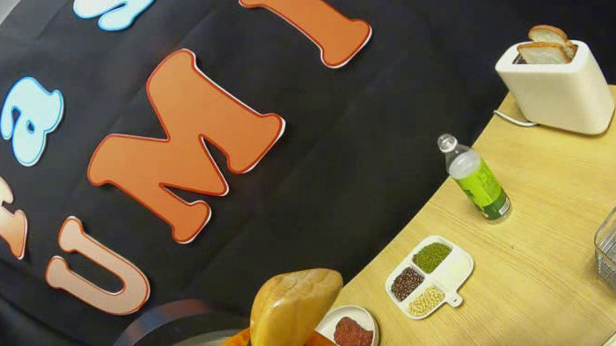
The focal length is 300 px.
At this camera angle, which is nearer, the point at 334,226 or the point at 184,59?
the point at 184,59

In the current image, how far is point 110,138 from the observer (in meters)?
0.518

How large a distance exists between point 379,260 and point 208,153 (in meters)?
0.491

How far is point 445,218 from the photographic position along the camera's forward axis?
1.960 ft

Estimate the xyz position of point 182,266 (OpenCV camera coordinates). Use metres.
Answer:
(-0.294, 0.252, 0.616)

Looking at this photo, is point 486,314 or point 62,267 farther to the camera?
point 62,267

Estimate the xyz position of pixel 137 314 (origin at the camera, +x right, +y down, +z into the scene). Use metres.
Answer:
(-0.477, 0.454, 0.636)

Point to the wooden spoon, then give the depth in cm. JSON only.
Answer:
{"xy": [292, 303], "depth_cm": 9.5}

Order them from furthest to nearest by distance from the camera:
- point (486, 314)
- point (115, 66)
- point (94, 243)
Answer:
1. point (94, 243)
2. point (115, 66)
3. point (486, 314)

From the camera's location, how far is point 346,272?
70.1 centimetres

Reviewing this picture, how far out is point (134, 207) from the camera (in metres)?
0.560

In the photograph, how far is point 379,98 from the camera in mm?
633

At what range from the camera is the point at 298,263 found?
66.8 cm

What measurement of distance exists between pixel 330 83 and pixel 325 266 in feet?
1.590

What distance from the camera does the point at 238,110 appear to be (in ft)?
1.870

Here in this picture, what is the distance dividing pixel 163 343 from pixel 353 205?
21.38 inches

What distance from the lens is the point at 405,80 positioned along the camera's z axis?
2.085 feet

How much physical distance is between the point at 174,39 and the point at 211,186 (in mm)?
374
